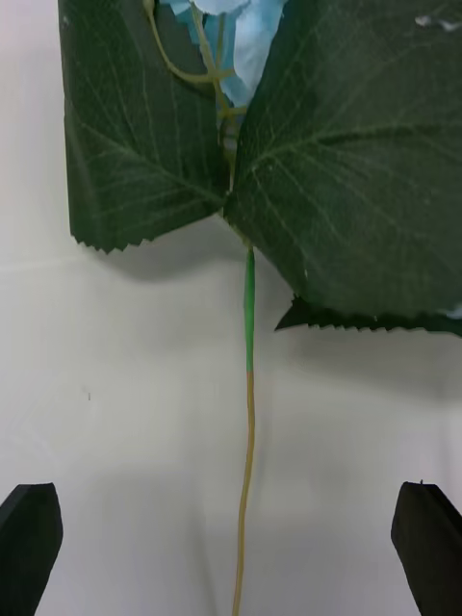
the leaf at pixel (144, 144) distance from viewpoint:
0.122 m.
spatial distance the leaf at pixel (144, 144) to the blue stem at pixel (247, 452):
0.139 m.
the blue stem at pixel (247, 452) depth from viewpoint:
0.178 m.
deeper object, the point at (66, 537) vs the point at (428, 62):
The point at (66, 537).
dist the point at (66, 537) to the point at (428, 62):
0.219 m.
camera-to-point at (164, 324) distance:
0.170 m.
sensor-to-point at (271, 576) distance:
0.184 m.
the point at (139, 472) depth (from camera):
0.173 m.
